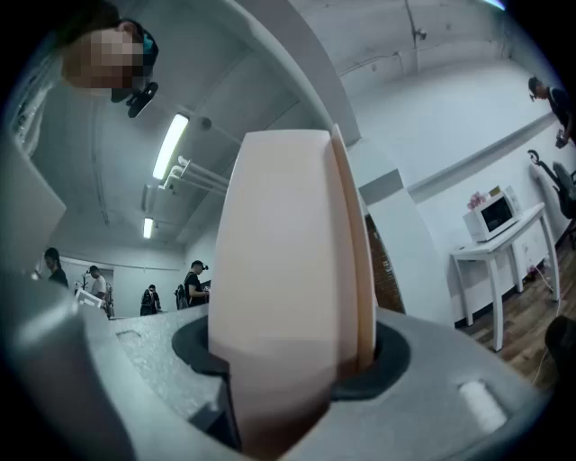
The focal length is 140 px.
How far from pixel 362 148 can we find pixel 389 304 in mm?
1652

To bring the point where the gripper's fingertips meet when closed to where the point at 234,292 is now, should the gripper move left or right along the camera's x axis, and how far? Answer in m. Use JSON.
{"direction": "left", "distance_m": 0.022}

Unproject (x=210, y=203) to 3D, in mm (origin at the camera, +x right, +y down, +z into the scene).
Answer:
(-1960, -680, 3119)

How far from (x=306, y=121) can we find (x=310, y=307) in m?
2.60

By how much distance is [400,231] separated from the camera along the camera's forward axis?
3.357ft

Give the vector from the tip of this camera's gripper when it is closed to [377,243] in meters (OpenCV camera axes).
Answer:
(0.967, 0.083, 1.189)

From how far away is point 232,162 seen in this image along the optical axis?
89.20 inches

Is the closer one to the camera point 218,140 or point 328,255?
point 328,255

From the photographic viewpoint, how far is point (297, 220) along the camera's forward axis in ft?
0.27

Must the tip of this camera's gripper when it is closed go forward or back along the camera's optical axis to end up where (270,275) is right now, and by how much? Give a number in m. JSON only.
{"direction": "back", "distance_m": 0.036}

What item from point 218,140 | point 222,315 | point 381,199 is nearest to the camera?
point 222,315

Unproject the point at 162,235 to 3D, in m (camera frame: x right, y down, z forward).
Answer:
(-4.453, 0.164, 3.807)

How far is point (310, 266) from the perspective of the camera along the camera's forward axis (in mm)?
72

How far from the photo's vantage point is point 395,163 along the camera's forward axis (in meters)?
1.13

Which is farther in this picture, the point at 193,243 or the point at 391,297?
the point at 193,243

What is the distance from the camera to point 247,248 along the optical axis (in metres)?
0.07

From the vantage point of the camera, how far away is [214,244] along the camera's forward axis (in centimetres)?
308.9

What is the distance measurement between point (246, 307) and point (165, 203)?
4.07 meters

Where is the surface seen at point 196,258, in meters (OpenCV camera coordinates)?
(-2.832, 0.872, 3.711)

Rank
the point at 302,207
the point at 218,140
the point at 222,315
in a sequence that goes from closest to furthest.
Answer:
the point at 222,315
the point at 302,207
the point at 218,140

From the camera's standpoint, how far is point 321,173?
0.308 ft

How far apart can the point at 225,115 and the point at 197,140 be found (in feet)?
2.14

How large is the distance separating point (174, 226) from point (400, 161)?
5441 mm

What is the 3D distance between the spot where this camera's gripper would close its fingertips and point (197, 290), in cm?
238.3

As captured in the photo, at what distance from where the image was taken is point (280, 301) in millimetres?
66

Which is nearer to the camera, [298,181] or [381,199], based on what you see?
[298,181]

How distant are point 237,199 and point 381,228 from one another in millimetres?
1391
